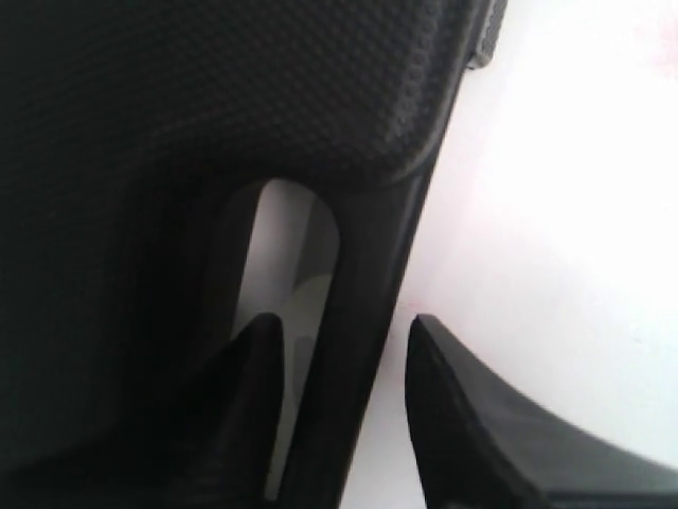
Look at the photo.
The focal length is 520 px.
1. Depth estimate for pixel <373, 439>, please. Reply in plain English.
Pixel <373, 439> lies at roughly 0.154 metres from the camera.
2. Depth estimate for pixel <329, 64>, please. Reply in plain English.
Pixel <329, 64> lies at roughly 0.080 metres from the camera.
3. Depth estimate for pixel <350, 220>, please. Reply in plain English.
Pixel <350, 220> lies at roughly 0.101 metres from the camera.
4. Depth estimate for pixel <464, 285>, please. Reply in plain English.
Pixel <464, 285> lies at roughly 0.140 metres from the camera.
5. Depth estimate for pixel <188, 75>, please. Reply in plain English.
Pixel <188, 75> lies at roughly 0.084 metres from the camera.
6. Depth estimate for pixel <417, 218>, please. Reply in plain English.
Pixel <417, 218> lies at roughly 0.102 metres from the camera.
